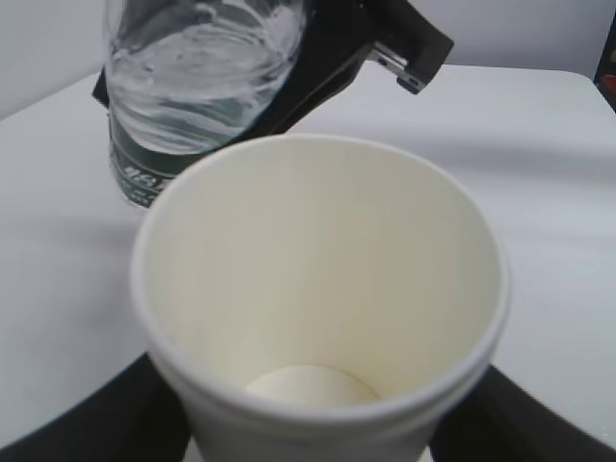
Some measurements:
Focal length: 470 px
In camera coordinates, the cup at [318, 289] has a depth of 13.6 centimeters.
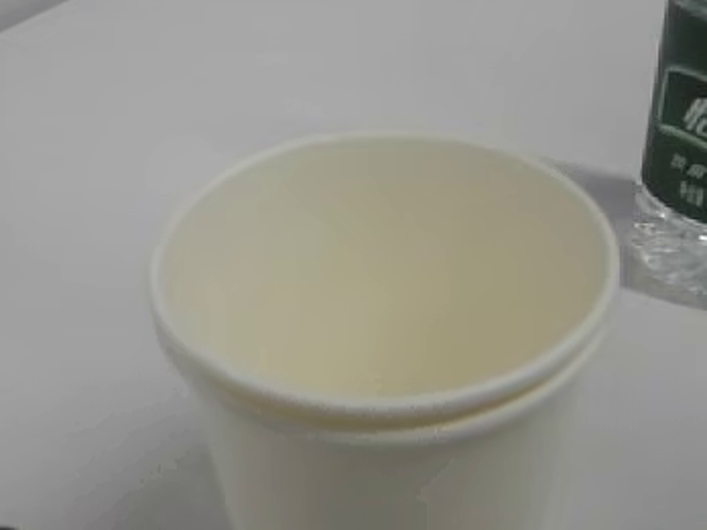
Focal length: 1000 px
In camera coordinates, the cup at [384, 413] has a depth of 12.8 centimeters.
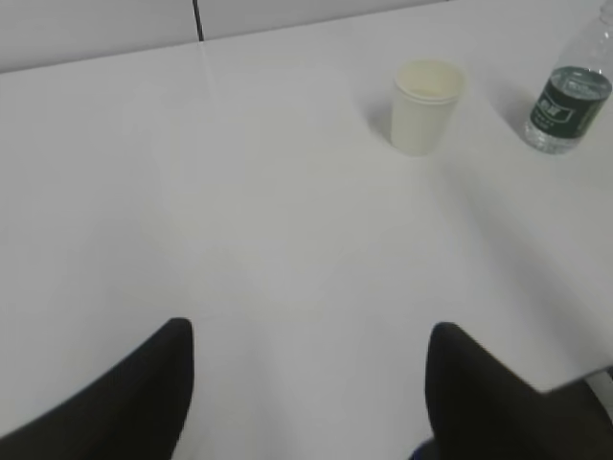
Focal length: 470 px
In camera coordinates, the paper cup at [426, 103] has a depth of 46.0 centimeters.
